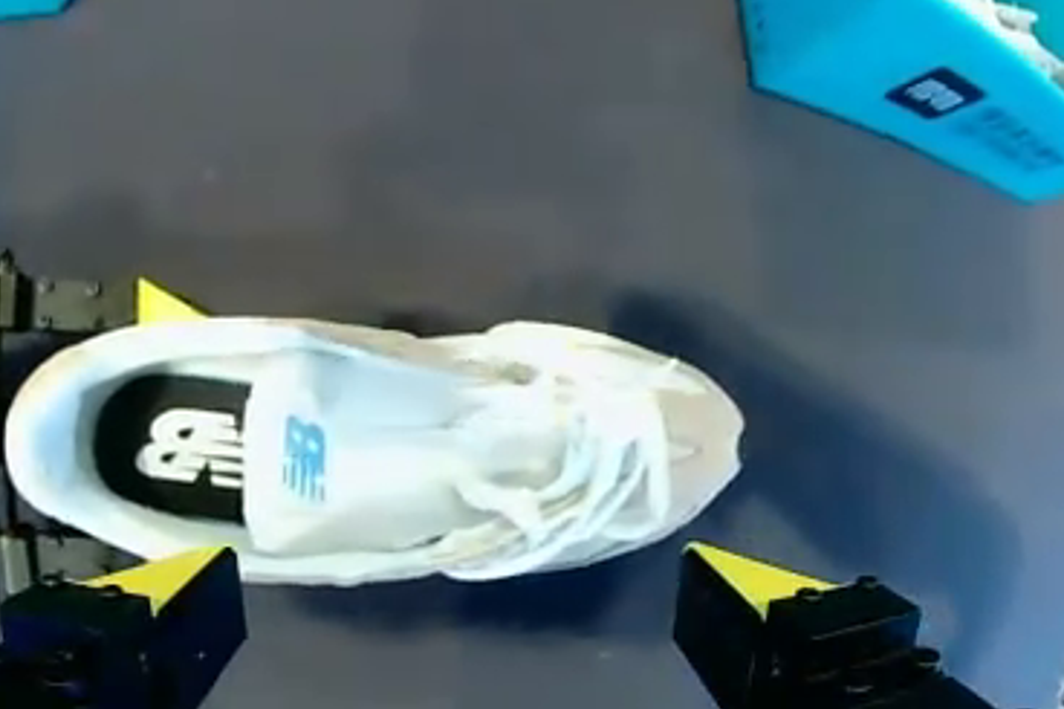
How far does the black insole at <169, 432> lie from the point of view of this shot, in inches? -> 8.6in
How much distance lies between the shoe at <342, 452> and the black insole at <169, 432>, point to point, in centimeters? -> 8.8cm
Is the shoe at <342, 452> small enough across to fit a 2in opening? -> no
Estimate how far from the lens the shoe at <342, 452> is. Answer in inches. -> 7.0in
